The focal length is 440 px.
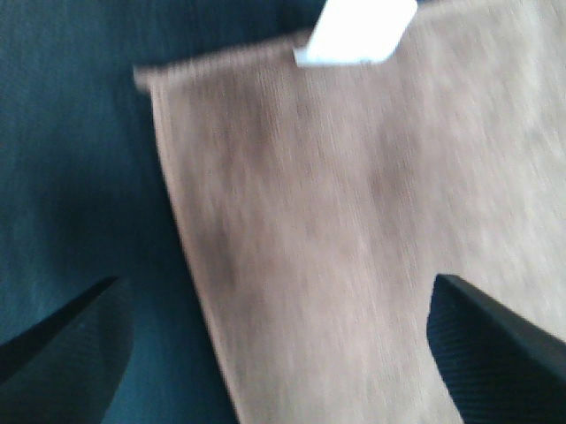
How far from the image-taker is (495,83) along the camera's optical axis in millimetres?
161

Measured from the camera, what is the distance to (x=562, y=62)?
0.16 metres

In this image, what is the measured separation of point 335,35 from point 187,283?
0.10 metres

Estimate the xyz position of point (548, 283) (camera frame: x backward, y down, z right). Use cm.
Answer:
(-17.7, 3.7, 10.8)

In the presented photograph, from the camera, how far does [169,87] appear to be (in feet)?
0.47

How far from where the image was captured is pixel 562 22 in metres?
0.16

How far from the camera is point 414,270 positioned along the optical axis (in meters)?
0.17

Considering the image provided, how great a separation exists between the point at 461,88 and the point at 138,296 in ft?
0.45

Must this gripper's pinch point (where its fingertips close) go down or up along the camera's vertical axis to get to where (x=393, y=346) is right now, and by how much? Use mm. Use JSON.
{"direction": "down", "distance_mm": 28}

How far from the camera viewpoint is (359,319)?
167mm

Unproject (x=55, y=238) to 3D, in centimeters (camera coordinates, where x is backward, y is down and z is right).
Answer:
(-14.5, 1.5, -7.5)

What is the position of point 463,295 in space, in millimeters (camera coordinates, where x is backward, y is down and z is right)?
(-104, 24, 43)

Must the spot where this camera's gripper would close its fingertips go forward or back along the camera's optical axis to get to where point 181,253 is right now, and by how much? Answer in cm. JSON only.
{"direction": "forward", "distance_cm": 3.2}

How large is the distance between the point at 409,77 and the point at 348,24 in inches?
1.25

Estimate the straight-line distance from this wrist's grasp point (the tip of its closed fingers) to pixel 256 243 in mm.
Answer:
39

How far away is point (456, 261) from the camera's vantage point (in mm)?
169

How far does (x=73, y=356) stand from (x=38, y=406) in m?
0.01

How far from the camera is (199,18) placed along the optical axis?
142mm

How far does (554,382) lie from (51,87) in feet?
0.49

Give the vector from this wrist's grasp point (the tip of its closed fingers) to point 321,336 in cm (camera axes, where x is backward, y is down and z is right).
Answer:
(-4.5, 2.3, 1.5)

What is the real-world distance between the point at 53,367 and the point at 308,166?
0.10 m

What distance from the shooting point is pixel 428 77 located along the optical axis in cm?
15.6
